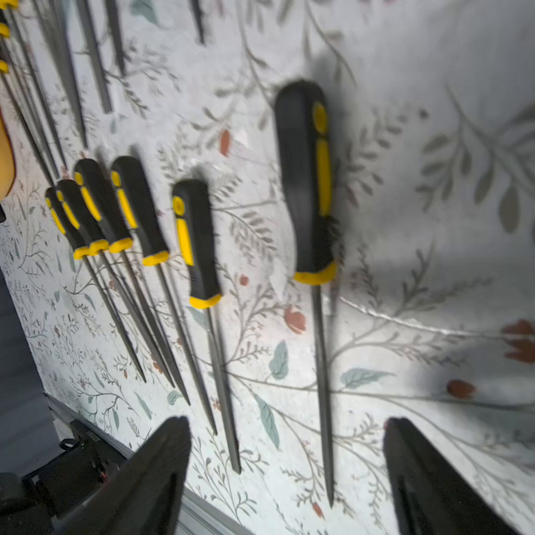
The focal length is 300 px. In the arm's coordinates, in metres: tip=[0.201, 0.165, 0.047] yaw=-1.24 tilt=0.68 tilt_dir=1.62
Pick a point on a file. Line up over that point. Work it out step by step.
File: at (303, 184)
Where the gripper would land: (348, 371)
Error right in the image ≈ -0.011 m
Error up in the image ≈ 0.070 m
Image right, in the arm's axes = (cos(yaw), sin(yaw)) = (cos(-1.24), sin(-1.24)) = (0.325, -0.946)
Image up, in the arm's axes = (-sin(yaw), cos(yaw)) = (0.946, 0.325)
Move = error right * image right + error up * image up = -0.011 * (0.325, -0.946) + 0.070 * (0.946, 0.325) = (0.063, 0.033) m
Goal = tip + move = (0.201, 0.165) + (0.063, 0.033) = (0.264, 0.198) m
Distance to move = sqrt(0.063^2 + 0.033^2) = 0.071 m
Lined up to begin with (within 0.02 m)? 0.071 >= 0.02, so no
